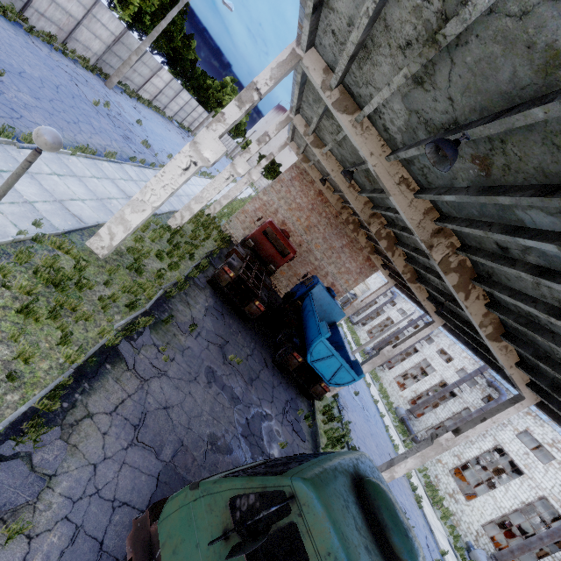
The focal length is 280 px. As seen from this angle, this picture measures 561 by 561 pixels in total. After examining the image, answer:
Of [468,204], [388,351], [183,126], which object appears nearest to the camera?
[468,204]

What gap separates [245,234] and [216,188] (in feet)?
27.7

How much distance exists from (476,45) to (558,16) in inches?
37.7

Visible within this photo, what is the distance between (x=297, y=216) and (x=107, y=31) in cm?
1778

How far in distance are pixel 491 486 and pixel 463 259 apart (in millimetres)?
74430

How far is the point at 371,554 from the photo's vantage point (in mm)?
3045

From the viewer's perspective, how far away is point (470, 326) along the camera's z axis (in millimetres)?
11625

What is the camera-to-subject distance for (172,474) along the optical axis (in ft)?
19.2

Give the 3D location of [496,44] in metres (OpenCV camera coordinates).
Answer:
(2.43, -2.65, 3.15)

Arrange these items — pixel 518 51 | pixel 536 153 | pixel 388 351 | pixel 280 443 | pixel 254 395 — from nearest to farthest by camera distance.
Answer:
1. pixel 518 51
2. pixel 536 153
3. pixel 280 443
4. pixel 254 395
5. pixel 388 351

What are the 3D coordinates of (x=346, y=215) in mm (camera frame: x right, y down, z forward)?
(4848, -4784, 20547)

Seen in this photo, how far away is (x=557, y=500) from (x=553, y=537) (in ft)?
10.1

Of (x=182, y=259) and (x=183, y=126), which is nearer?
(x=182, y=259)

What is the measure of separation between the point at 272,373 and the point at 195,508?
943 centimetres

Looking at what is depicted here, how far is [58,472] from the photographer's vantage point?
4375mm

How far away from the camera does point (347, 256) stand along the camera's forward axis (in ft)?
73.0

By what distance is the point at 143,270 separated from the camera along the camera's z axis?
30.1 feet

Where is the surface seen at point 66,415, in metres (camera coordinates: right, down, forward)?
(-3.79, 2.38, 4.96)

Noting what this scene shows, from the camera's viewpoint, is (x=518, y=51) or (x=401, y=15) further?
(x=401, y=15)

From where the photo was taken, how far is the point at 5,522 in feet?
11.9

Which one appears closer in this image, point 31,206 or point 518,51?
point 518,51

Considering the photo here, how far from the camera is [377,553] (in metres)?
3.15

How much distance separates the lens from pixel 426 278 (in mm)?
13750
